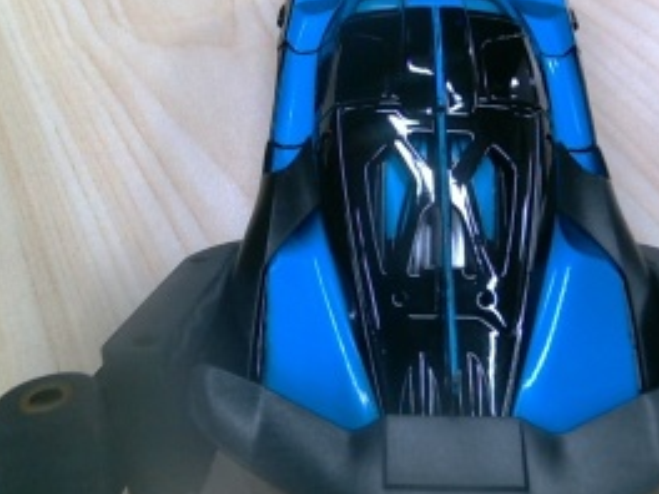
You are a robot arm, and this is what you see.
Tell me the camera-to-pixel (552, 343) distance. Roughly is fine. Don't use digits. Sixty-eight millimetres.
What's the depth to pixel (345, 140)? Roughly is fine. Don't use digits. Eighty millimetres.
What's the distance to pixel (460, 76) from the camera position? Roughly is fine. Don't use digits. Eighty-one millimetres.
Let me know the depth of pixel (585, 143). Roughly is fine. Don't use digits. Eighty millimetres.
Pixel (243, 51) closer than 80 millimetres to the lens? No.
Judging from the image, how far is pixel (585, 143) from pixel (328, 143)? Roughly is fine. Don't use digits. Thirty-nine millimetres.
